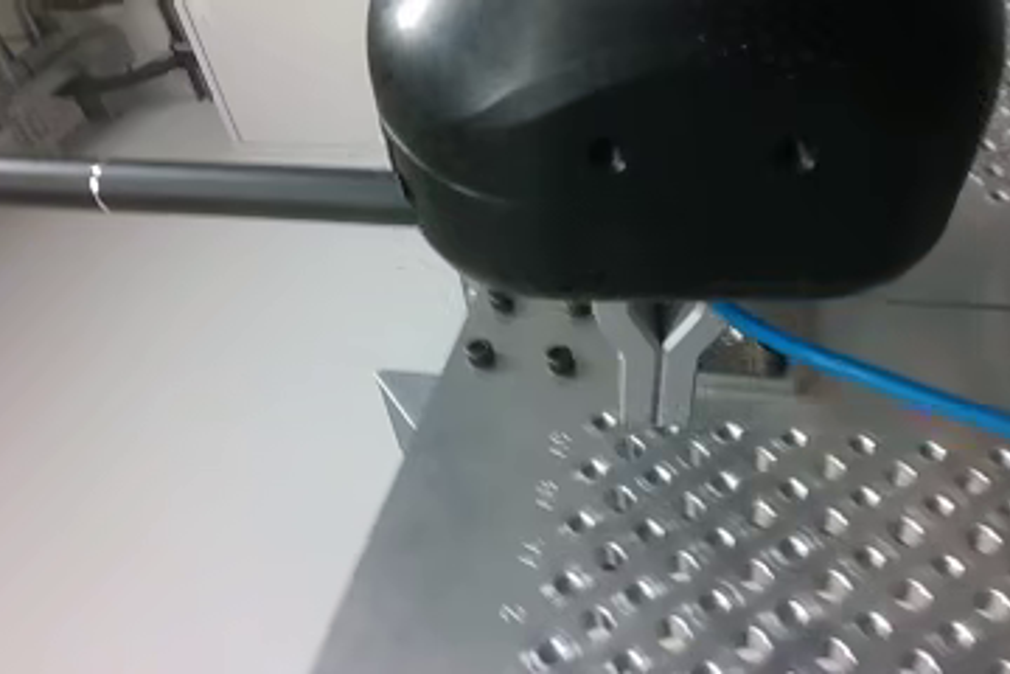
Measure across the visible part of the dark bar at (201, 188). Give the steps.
True size ≈ 2.6 cm
Edges: (200, 212), (203, 165)
Size in the image = sqrt((203 - 200)^2 + (212 - 165)^2) = 47 px
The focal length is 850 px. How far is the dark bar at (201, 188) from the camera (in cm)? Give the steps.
Distance = focal length * true size / size in the image = 850 * 2.6 / 47 = 47.0 cm
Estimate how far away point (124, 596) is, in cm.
105.4
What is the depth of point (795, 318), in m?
0.301
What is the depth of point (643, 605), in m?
0.228
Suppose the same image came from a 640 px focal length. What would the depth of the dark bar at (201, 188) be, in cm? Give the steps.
Distance = focal length * true size / size in the image = 640 * 2.6 / 47 = 35.4 cm
